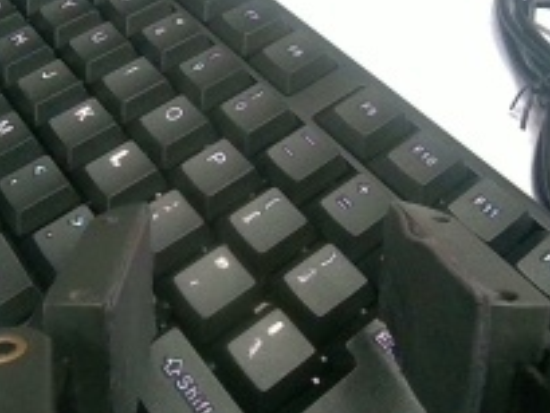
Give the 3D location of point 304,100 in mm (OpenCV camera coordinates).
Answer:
(7, -28, 157)

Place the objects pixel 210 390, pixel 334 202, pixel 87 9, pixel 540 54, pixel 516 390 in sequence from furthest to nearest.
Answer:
1. pixel 540 54
2. pixel 87 9
3. pixel 334 202
4. pixel 210 390
5. pixel 516 390

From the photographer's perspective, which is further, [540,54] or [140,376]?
[540,54]

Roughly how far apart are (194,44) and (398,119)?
60mm

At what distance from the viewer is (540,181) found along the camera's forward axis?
170mm

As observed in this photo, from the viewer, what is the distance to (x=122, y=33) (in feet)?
0.561

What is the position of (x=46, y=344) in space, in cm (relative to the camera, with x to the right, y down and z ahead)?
(-2.7, 1.6, 6.6)

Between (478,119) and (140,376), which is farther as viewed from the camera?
(478,119)

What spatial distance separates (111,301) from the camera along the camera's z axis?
2.73 inches

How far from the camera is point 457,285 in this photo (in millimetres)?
77

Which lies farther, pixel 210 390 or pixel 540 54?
pixel 540 54

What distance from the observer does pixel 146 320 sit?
8.8 cm

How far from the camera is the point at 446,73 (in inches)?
7.69

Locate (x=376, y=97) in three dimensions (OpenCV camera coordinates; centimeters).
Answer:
(2.6, -2.8, 15.3)

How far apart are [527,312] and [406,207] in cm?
3.1

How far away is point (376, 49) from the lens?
0.200 meters

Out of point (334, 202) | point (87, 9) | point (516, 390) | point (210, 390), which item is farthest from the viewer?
point (87, 9)

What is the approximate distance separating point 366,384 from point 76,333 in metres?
0.063

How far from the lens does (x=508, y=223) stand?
5.28 inches

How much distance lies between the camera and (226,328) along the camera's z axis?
0.396 ft

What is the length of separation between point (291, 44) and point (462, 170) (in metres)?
0.058

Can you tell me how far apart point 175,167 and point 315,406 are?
6.6 cm

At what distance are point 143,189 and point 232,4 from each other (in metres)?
0.073
